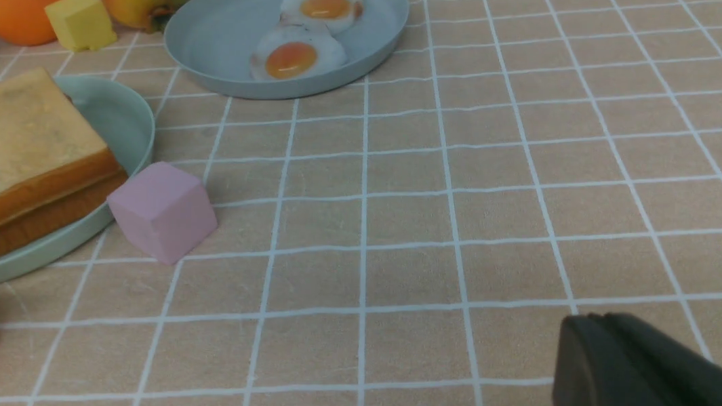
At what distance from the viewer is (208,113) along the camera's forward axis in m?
0.423

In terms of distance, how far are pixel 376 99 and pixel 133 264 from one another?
19.1 centimetres

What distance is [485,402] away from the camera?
0.248 metres

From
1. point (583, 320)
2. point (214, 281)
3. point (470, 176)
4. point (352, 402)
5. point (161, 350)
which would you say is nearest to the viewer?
point (583, 320)

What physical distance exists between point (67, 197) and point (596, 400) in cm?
31.4

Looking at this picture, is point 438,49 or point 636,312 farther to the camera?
point 438,49

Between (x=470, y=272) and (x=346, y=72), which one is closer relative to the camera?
(x=470, y=272)

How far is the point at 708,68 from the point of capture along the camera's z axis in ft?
1.343

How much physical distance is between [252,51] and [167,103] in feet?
0.269

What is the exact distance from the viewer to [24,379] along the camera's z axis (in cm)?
27.5

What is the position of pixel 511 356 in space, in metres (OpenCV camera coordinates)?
(0.064, 0.066, 0.262)

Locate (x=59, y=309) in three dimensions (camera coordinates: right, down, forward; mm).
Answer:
(-149, 53, 304)

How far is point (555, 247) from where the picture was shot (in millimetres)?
306

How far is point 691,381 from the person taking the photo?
0.288ft

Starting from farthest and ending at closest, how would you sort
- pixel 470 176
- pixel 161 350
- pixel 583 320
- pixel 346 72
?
pixel 346 72 → pixel 470 176 → pixel 161 350 → pixel 583 320

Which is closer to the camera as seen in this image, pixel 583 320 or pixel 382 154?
pixel 583 320

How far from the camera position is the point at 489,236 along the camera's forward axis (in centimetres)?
31.5

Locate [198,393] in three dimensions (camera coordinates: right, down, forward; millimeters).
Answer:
(-69, 82, 262)

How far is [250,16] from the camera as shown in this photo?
1.706 ft

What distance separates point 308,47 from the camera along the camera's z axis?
45.1cm

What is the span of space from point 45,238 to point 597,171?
30.8cm

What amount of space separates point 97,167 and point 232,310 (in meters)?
0.111
